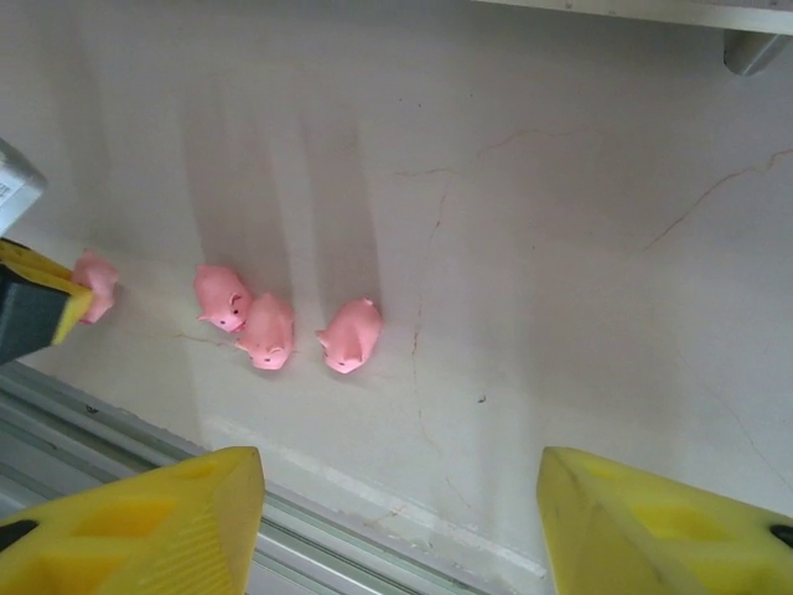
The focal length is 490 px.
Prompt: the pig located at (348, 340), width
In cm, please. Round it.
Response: approx. 3 cm

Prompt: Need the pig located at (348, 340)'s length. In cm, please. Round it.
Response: approx. 4 cm

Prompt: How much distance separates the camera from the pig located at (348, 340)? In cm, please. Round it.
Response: approx. 29 cm

